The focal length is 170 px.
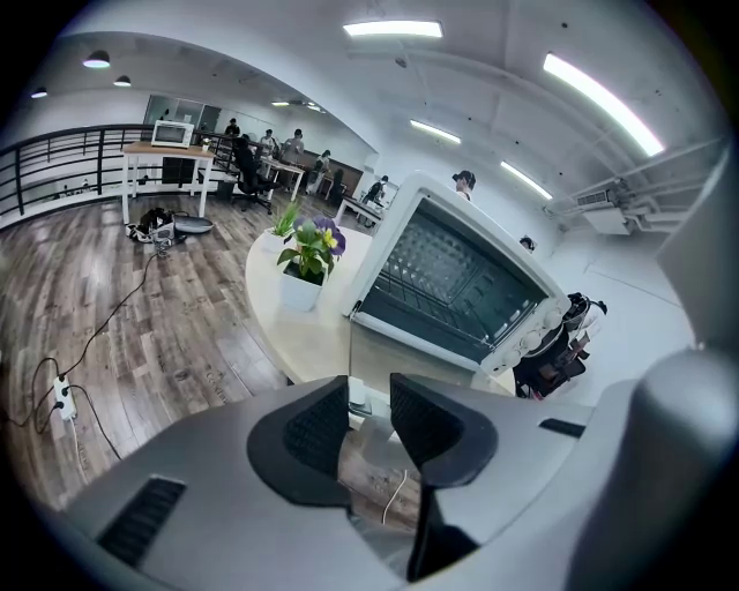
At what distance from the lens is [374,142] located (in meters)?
3.979

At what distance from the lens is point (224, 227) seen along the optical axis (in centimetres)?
158.5

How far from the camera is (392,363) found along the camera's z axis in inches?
11.43

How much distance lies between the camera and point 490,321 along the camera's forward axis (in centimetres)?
37.3

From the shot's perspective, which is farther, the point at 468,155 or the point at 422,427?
the point at 468,155

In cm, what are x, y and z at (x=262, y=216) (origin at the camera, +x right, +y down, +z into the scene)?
(-156.2, -111.8, 225.3)

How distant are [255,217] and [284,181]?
6.498ft

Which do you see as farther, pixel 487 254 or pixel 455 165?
pixel 455 165

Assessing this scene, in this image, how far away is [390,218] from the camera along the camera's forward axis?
21.7cm

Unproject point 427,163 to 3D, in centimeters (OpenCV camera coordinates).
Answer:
(160.3, -342.6, 390.7)

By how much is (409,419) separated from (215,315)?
4.094 feet

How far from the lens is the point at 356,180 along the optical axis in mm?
4684

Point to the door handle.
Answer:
(356, 398)

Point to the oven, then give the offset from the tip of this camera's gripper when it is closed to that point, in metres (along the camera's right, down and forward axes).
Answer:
(462,278), offset (0.284, -0.092, 0.388)

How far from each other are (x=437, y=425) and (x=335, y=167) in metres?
5.782

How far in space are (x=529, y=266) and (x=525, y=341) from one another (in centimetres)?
17.6

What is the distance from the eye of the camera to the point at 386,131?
12.832 ft

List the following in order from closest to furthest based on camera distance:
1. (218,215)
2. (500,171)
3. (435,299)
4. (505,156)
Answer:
1. (435,299)
2. (218,215)
3. (505,156)
4. (500,171)

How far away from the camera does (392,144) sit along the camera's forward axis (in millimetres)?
4087
